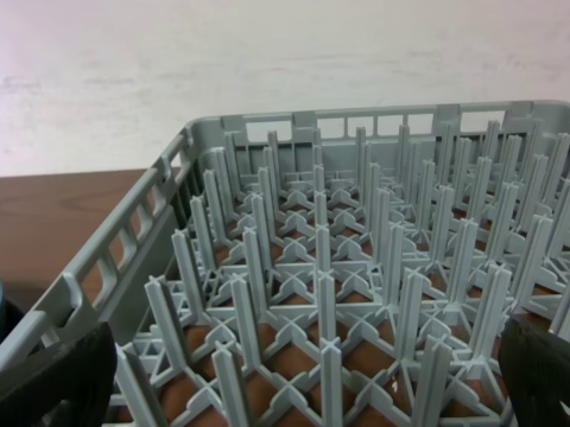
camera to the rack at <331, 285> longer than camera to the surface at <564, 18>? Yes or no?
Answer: No
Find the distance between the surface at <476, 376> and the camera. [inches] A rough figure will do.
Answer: 10 in
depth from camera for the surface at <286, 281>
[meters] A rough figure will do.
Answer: 0.35 m
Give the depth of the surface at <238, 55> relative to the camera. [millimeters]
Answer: 541 mm
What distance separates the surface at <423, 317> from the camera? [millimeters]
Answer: 299 mm
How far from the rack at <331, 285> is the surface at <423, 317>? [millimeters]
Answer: 109 mm
